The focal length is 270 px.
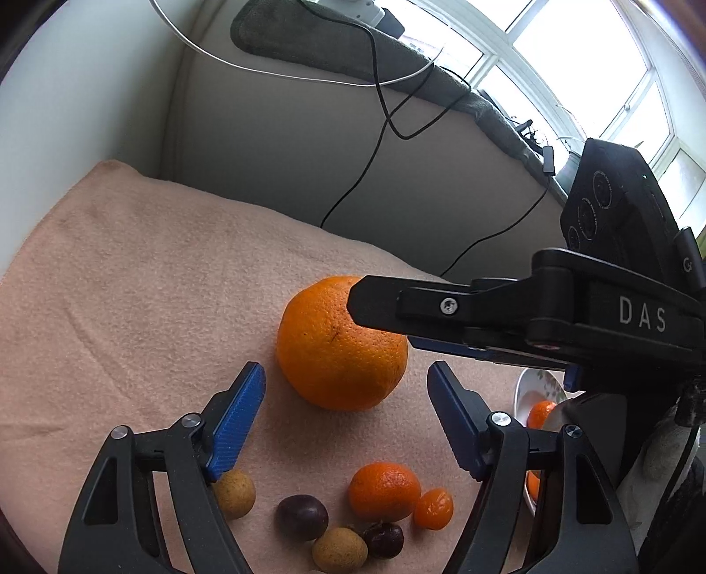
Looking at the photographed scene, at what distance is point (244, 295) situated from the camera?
15.8cm

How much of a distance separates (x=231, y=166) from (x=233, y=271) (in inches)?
8.51

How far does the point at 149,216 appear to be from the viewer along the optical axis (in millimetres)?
150

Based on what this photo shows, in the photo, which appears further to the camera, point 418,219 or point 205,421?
point 418,219

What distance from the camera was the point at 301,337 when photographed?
11.8 centimetres

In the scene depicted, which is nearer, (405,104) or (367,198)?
(405,104)

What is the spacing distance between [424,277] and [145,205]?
0.263m

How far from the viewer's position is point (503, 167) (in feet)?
1.039

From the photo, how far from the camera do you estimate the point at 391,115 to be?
0.265m

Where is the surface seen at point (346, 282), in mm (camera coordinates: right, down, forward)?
(-1, -6, 138)

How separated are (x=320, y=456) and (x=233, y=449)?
67 millimetres

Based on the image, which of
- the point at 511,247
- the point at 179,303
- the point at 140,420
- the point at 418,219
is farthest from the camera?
the point at 511,247

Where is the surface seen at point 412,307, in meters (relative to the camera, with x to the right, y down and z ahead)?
(0.020, 0.004, 0.081)

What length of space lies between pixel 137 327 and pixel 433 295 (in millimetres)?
142

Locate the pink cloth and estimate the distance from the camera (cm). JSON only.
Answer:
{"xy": [132, 309], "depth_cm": 11.4}

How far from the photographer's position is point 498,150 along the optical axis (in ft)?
0.978

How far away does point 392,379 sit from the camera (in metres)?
0.126

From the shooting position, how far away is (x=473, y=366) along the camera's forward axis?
225mm
